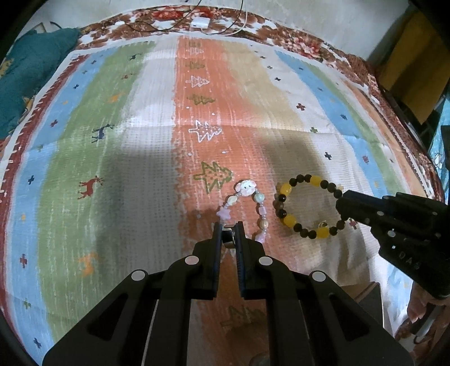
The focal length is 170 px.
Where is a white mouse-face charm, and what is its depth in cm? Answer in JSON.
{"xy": [246, 187], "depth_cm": 18.5}
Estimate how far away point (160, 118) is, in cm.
20.6
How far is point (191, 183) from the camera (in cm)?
17.7
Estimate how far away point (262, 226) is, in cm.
16.9
